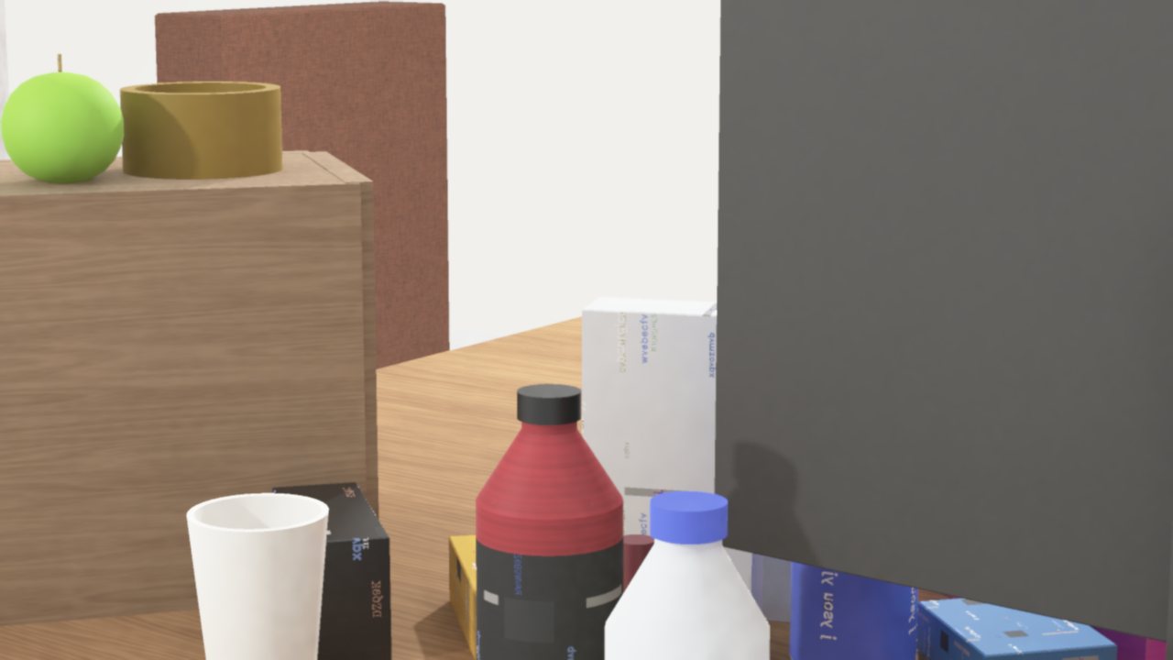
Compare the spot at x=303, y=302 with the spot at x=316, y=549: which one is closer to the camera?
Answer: spot at x=316, y=549
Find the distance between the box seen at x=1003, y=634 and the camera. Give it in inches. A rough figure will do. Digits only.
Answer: 44
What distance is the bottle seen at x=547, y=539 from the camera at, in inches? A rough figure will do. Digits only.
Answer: 39
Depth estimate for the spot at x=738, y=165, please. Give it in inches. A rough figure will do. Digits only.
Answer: 42
